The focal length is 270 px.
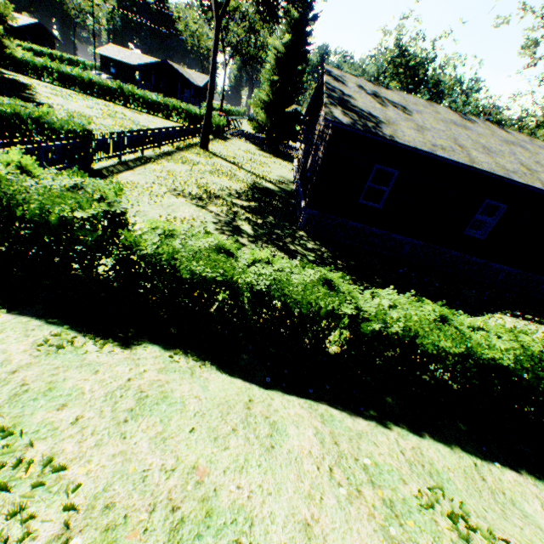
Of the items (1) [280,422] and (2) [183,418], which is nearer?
(2) [183,418]

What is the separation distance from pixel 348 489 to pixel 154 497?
1924mm

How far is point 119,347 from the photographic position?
4.27 meters

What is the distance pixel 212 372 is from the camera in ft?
14.9

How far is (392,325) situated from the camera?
198 inches

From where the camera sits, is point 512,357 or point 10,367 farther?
point 512,357

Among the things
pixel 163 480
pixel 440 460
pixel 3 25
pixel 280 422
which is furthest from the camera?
pixel 3 25

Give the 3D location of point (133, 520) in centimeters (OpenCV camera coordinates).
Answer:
(-108, 194, 212)

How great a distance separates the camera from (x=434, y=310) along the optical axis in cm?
555

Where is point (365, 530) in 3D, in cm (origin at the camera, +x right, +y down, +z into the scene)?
(83, 232, 244)

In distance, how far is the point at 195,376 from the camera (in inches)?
165

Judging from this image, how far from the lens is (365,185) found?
11.3 m

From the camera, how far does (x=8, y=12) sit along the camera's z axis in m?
24.7

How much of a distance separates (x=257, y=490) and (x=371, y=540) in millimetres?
1057

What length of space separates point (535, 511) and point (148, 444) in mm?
5781

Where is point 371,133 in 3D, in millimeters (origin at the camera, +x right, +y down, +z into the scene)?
(3368, -4686, 9172)

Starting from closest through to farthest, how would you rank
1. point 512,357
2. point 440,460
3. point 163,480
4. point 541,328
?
point 163,480 < point 440,460 < point 512,357 < point 541,328

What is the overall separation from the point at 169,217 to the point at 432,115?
12.6 m

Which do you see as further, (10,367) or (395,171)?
(395,171)

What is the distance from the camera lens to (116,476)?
2.35 m

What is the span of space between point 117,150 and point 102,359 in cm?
1312

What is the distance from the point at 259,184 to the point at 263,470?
55.1 feet

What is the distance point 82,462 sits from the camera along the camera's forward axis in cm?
237
